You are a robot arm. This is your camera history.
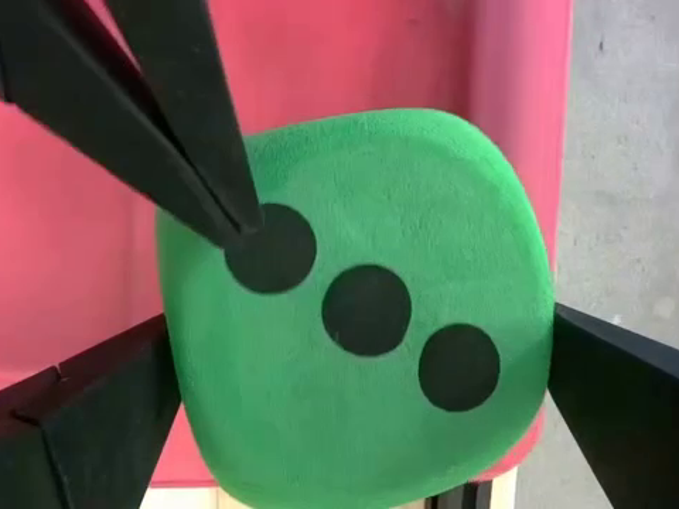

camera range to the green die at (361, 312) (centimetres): 9
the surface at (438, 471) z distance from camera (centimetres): 9
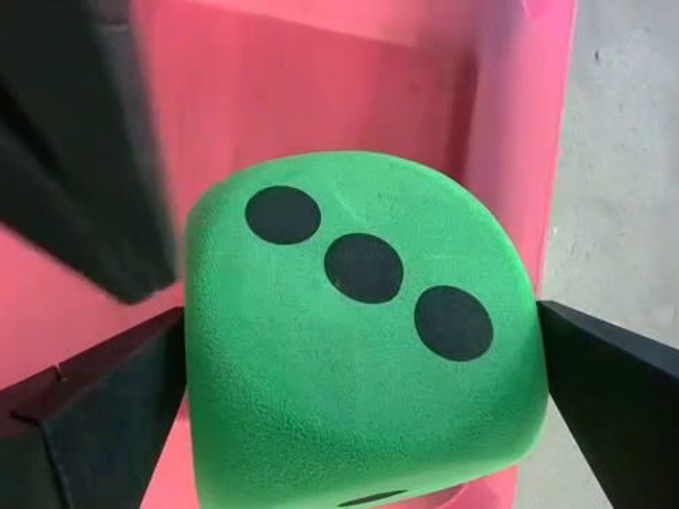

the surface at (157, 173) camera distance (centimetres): 6
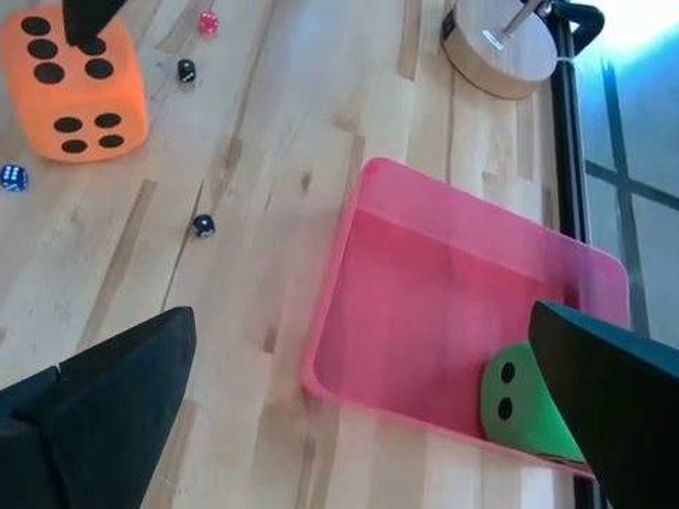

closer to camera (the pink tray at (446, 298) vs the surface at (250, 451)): surface at (250, 451)
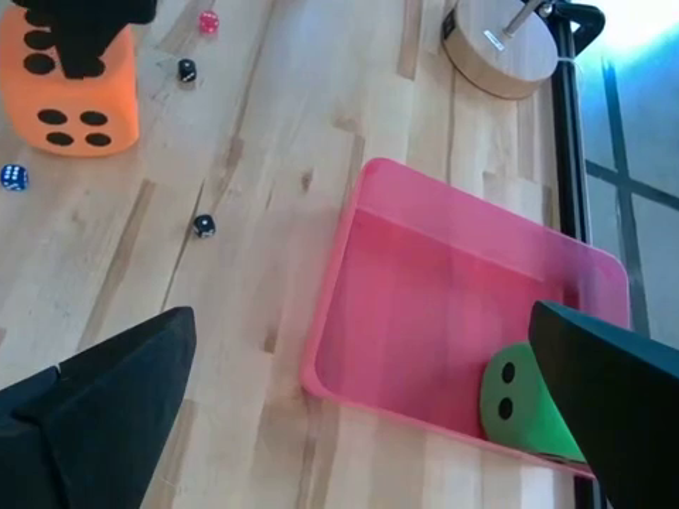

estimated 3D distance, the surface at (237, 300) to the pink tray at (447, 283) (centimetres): 19
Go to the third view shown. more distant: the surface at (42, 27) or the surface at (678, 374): surface at (42, 27)
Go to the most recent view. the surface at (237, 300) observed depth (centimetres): 35
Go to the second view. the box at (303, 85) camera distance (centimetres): 19
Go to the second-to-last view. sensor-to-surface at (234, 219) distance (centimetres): 38
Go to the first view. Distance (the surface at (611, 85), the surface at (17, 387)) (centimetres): 137
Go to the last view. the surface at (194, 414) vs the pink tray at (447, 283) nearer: surface at (194, 414)
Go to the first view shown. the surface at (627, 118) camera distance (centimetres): 116
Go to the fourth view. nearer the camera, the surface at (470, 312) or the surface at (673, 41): surface at (470, 312)
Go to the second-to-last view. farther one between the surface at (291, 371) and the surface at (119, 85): surface at (291, 371)
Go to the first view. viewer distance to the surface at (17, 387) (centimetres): 7
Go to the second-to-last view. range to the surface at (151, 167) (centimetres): 37
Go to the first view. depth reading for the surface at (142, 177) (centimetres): 6
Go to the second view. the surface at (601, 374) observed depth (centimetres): 9
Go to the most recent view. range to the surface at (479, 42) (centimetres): 51
